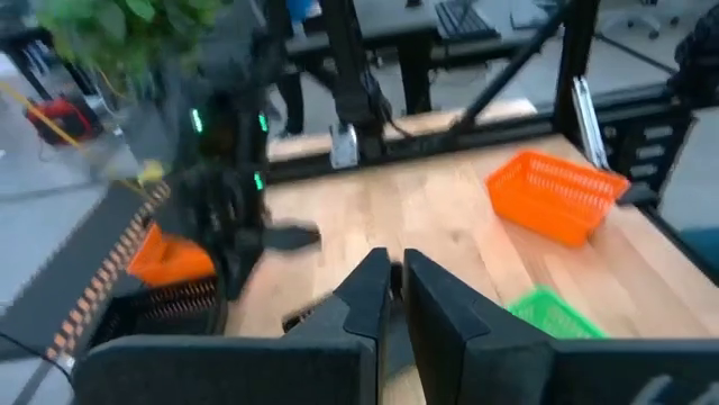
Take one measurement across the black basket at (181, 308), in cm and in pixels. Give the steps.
True span ≈ 15.7 cm
Edges: (104, 317), (226, 304)
Apparent span = √((226 − 104)² + (317 − 304)²) = 123 px
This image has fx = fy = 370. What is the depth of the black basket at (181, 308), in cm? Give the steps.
Depth = focal length × true span / apparent span = 370 × 15.7 / 123 = 47.2 cm
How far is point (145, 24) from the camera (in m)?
0.428
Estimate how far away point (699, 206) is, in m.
1.622
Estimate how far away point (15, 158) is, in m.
3.433
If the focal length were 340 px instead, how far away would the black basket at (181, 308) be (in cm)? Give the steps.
Depth = focal length × true span / apparent span = 340 × 15.7 / 123 = 43.4 cm
